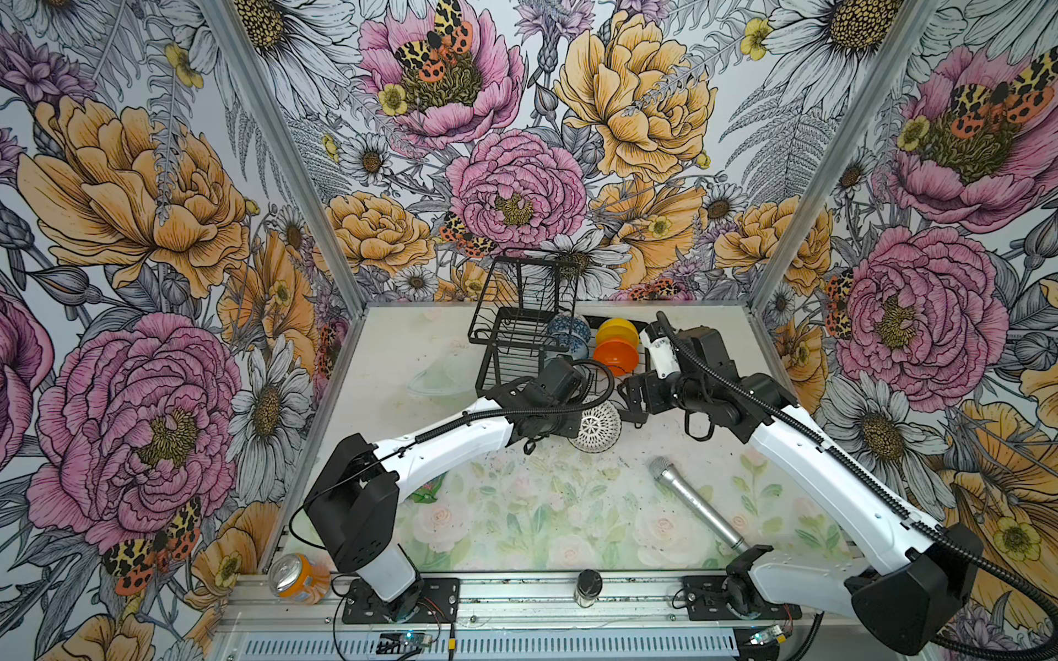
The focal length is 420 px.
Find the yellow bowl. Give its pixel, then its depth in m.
(614, 327), 1.051 m
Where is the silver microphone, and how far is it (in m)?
(664, 470), 0.872 m
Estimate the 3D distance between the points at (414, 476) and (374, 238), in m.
0.820
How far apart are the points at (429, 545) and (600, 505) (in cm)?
34.9
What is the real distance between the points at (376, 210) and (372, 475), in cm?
76.3
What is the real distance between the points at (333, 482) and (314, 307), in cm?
72.0
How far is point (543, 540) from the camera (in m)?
0.829
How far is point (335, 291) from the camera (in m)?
1.168
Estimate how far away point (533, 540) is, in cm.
82.3
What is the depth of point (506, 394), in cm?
61.1
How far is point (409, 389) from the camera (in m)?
1.046
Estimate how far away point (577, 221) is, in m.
1.072
